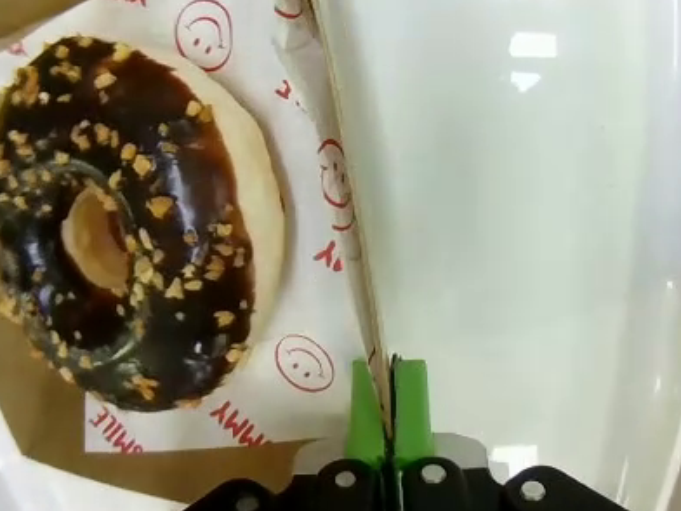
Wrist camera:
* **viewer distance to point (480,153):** 6 in
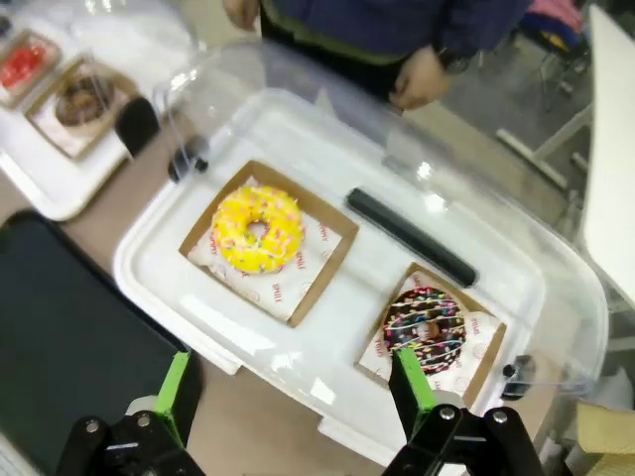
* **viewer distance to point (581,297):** 10 in
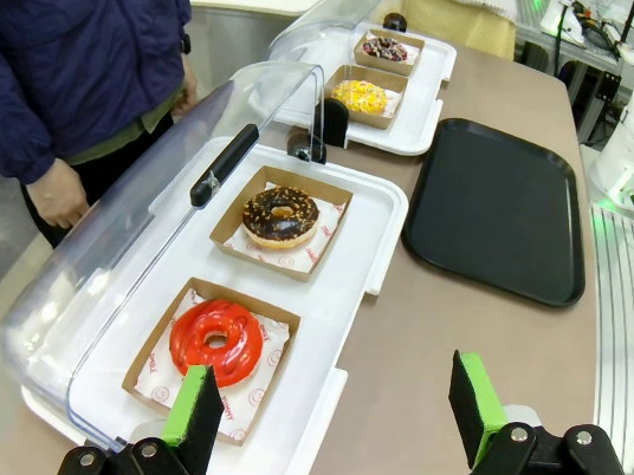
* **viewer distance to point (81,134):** 24 in
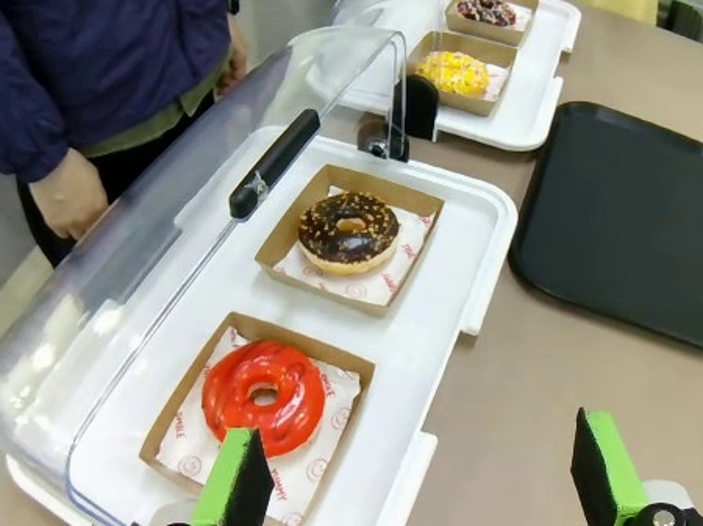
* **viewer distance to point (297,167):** 24 in
